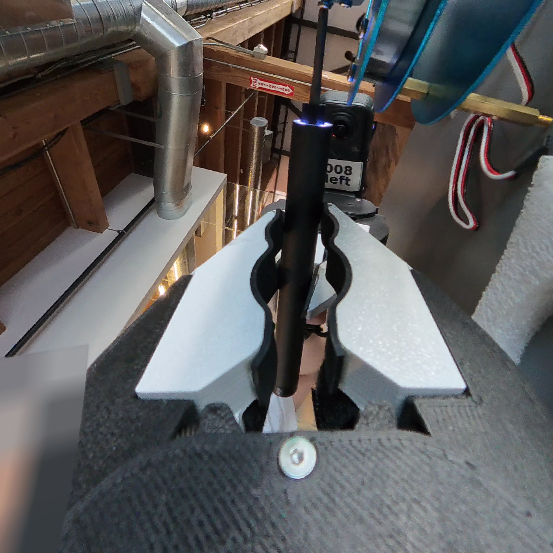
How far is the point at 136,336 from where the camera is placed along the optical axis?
8.1 cm

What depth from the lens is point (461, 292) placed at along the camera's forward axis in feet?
0.476

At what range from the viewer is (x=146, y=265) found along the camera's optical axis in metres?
3.047

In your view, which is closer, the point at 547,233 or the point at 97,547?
the point at 97,547

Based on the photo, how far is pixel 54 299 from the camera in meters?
2.719

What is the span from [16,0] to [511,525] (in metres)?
2.182

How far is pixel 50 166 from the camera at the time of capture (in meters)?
2.659

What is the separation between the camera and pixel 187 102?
2.535 metres

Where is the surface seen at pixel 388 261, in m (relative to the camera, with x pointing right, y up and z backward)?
(0.035, 0.005, -0.096)

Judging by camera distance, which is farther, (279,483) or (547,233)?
(547,233)

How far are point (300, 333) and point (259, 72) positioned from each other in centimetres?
346.9

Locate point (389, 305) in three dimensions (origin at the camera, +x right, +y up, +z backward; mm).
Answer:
(30, -7, -82)

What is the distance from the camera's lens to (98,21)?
1.816 metres

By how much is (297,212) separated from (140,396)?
8.5 cm

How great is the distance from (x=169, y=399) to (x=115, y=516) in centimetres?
2.0

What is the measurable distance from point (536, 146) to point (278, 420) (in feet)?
0.964

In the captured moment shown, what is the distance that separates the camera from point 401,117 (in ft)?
9.498

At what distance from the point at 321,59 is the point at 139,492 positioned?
0.122m

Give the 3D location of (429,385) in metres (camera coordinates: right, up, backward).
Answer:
(0.032, -0.021, -0.065)

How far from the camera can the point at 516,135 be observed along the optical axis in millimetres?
123
